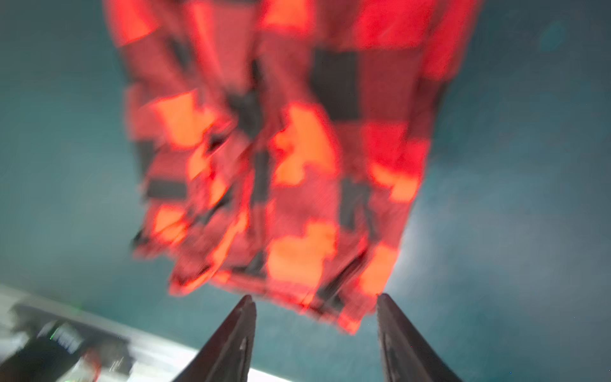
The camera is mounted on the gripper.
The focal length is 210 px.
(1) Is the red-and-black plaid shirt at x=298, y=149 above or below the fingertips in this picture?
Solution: Above.
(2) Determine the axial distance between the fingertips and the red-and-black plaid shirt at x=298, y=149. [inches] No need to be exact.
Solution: 3 inches.
